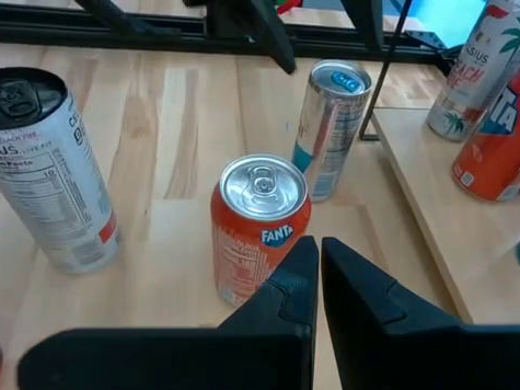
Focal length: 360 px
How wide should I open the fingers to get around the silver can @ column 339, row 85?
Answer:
About 0.049m
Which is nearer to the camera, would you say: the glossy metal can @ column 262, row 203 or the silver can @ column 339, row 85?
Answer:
The glossy metal can
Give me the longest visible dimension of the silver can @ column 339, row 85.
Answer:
About 0.138m
